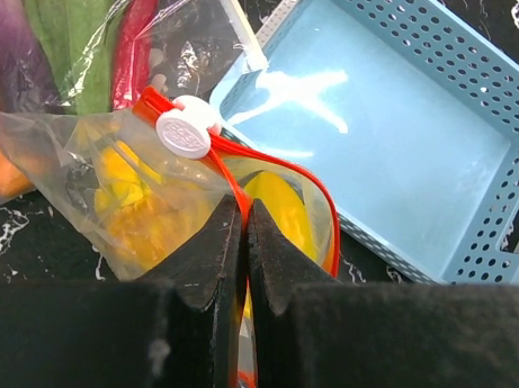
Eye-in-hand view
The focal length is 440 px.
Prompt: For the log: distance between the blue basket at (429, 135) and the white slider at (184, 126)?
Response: approximately 39.6 centimetres

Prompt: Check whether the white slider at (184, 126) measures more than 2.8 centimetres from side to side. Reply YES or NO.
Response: NO

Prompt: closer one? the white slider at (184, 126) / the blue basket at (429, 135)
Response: the white slider

